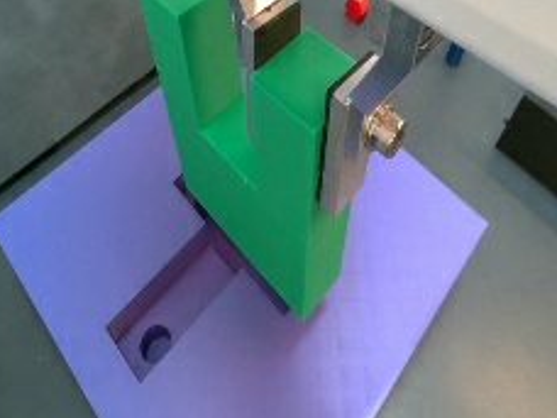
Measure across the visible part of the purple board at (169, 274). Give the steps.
True size ≈ 24.1 cm
Opposite edges: (30, 191), (382, 402)
Size in the image = √((382 - 30)² + (402 - 191)²) = 410 px
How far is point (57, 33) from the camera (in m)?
0.324
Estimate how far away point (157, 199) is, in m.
0.252
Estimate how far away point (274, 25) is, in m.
0.135
